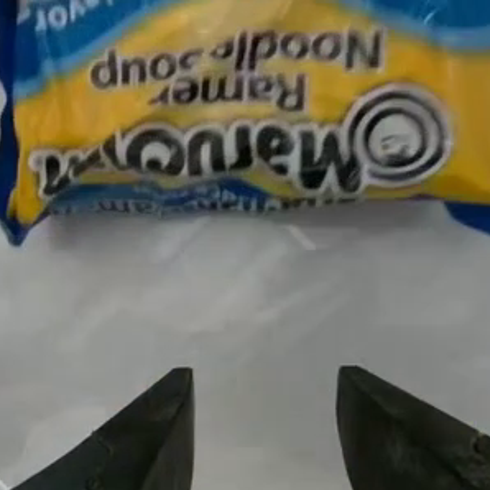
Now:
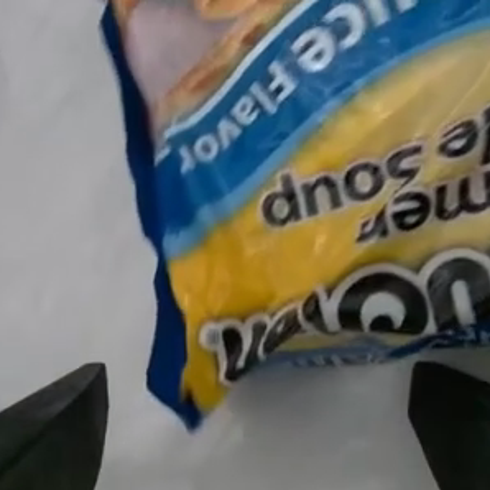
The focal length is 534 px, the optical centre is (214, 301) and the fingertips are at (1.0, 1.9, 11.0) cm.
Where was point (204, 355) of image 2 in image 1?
[30, 175]
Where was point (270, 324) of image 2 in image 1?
[81, 157]
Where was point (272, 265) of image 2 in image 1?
[90, 116]
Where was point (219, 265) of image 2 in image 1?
[52, 109]
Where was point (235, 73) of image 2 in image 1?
out of view
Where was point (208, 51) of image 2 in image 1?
out of view
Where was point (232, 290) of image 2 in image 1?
[58, 129]
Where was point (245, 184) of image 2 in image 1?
[82, 51]
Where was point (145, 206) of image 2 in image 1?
[3, 55]
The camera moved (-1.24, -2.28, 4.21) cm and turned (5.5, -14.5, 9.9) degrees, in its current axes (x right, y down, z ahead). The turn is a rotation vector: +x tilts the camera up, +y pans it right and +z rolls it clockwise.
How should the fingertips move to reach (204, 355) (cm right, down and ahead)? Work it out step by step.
Match in image 1: (30, 175)
Lens distortion: small
Corrected for the turn = (30, 175) rotated by (-5.5, 14.5, -9.9) degrees = (160, 253)
Disparity in y = 253 − 355 = -102 px
Pixels from centre = 253 − 301 = -48 px
Depth = (focal length × move down − pixels from centre × move ahead) / disparity = (534 × (-2.28) − (-48) × 4.21) / (-102) = (-1217.52 − (-202.08)) / (-102) = -1015.44 / (-102) = 10.0 cm
Right of the camera = (x − centre x) × depth / focal length = (204 − 214) × 10.0 / 534 = -0.2 cm
Down from the camera = (y − centre y) × depth / focal length = (355 − 301) × 10.0 / 534 = 1.0 cm
Offset = (right, down, depth) − fingertips = (-0.2, 1.0, 10.0) − (1.0, 1.9, 11.0) = (-1.2, -0.9, -1.0) cm
Between the fingers? maybe
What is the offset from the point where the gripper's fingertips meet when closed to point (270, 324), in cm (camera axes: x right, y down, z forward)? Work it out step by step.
Match in image 1: (81, 157)
Lens distortion: small
Corrected for the turn = (81, 157) rotated by (-5.5, 14.5, -9.9) degrees = (202, 227)
Disparity in y = 227 − 324 = -97 px
Pixels from centre = 227 − 301 = -74 px
Depth = (focal length × move down − pixels from centre × move ahead) / disparity = (534 × (-2.28) − (-74) × 4.21) / (-97) = (-1217.52 − (-311.54)) / (-97) = -905.98 / (-97) = 9.3 cm
Right of the camera = (x − centre x) × depth / focal length = (270 − 214) × 9.3 / 534 = 1.0 cm
Down from the camera = (y − centre y) × depth / focal length = (324 − 301) × 9.3 / 534 = 0.4 cm
Offset = (right, down, depth) − fingertips = (1.0, 0.4, 9.3) − (1.0, 1.9, 11.0) = (0.0, -1.5, -1.7) cm
Between the fingers? no
